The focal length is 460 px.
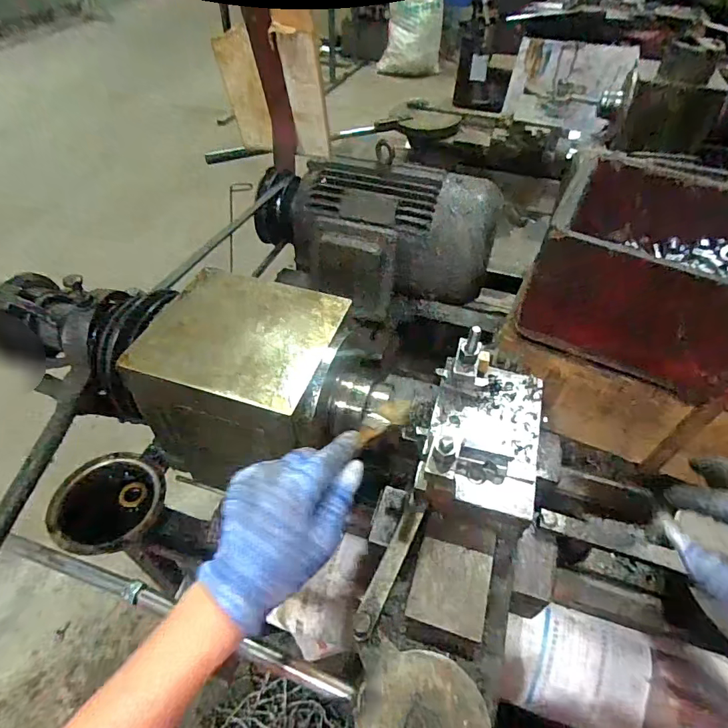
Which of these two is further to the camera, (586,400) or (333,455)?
(586,400)

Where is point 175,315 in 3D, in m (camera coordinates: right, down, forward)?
(-0.185, -0.048, 0.454)

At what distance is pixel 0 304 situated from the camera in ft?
1.711

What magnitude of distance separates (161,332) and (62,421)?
0.151m

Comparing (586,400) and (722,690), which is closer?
(722,690)

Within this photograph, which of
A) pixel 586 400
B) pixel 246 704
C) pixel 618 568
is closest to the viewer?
pixel 618 568

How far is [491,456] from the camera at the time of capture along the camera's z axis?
45.0 cm

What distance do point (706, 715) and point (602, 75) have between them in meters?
2.735

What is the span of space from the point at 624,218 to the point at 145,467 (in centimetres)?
76.3

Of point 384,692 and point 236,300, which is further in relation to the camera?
point 236,300

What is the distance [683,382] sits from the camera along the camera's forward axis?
0.559 metres

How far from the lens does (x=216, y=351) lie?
0.430 metres

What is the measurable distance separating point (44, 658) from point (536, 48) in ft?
10.198

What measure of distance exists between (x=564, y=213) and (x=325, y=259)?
31.5 cm

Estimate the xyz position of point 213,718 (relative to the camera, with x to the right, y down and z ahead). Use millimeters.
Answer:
(-336, 790, 1027)

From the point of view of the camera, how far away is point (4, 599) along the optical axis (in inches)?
45.12

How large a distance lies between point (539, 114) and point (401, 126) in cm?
35.6

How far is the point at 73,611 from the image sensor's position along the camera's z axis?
120.2 cm

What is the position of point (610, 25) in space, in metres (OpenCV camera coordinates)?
(1.189, -1.629, 2.218)

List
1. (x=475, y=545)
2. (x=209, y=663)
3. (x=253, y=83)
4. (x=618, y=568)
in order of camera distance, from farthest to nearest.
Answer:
(x=253, y=83) → (x=618, y=568) → (x=475, y=545) → (x=209, y=663)

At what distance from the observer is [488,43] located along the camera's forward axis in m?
2.307

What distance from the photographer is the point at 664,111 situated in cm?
100.8

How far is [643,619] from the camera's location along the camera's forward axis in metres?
0.449
